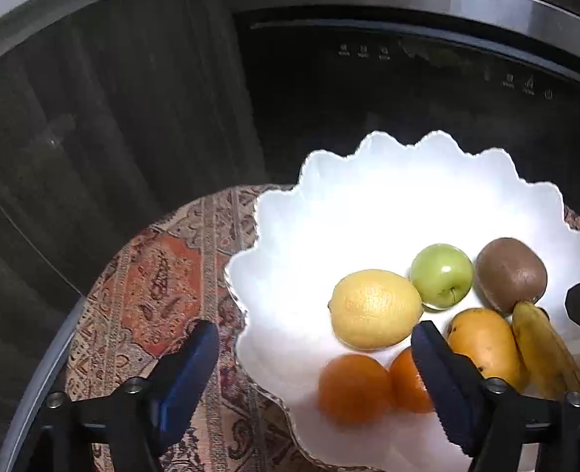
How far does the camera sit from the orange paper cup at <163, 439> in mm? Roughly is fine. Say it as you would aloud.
No orange paper cup in this image.
